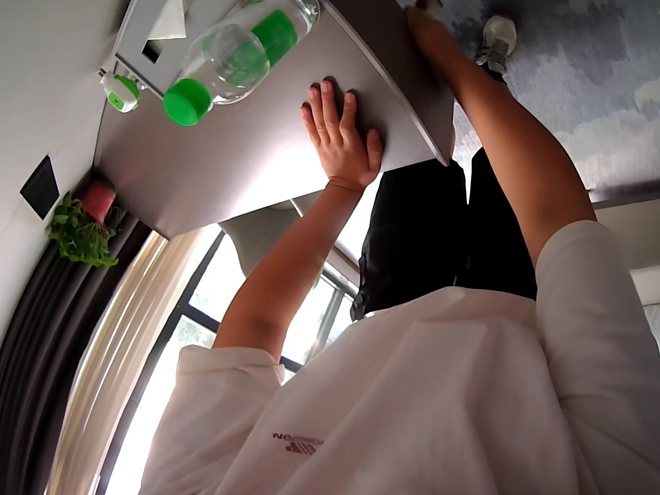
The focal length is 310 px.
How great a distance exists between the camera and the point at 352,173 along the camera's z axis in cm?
42.4

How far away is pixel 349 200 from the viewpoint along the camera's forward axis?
1.484ft

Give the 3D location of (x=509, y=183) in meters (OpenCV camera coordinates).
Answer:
(0.200, -0.068, 0.294)

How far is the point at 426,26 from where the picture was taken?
34.4 cm

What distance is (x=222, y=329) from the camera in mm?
341

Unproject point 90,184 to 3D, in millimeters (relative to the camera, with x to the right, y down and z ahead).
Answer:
(-891, -226, 872)

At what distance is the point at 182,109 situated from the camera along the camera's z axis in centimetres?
17.7

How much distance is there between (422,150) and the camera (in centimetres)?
39.9

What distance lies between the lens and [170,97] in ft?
0.558

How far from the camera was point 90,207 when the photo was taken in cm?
82.8

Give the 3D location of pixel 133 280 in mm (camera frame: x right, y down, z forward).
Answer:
(-914, 165, 1224)

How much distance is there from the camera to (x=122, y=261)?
115.6 cm
